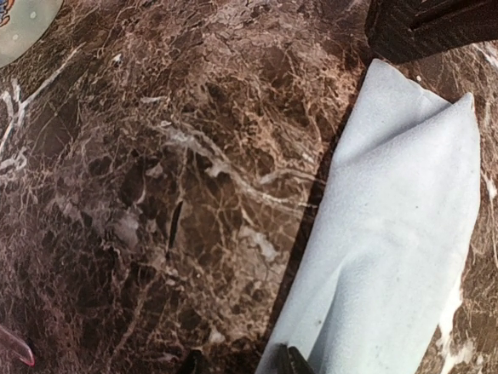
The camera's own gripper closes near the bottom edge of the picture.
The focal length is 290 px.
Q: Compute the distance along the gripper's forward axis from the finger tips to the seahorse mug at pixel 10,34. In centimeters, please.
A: The approach-axis offset between the TCP and the seahorse mug at pixel 10,34 is 6.7 centimeters.
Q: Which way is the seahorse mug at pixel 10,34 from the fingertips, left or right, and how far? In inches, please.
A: The sideways correction needed to align the end effector with the seahorse mug at pixel 10,34 is 4.8 inches left.
